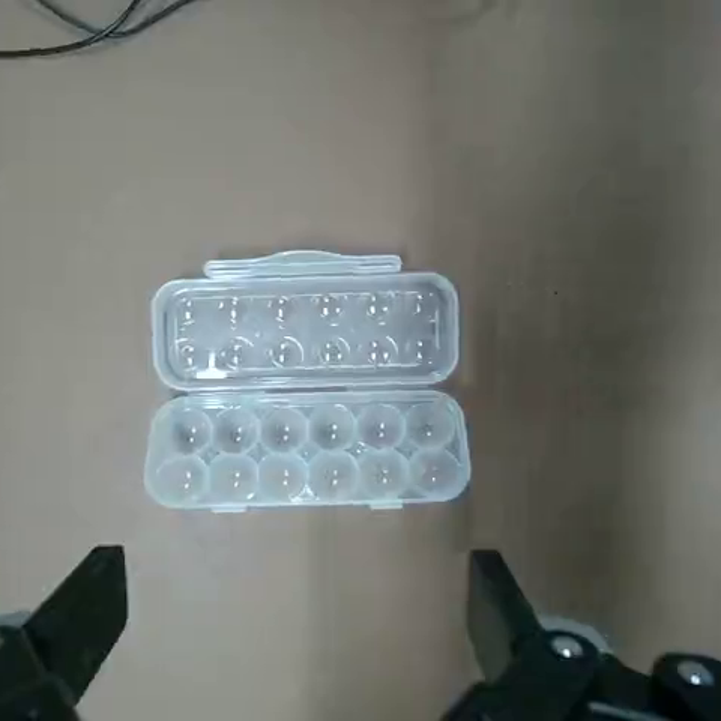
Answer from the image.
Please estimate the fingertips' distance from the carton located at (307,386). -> 43.6 cm.
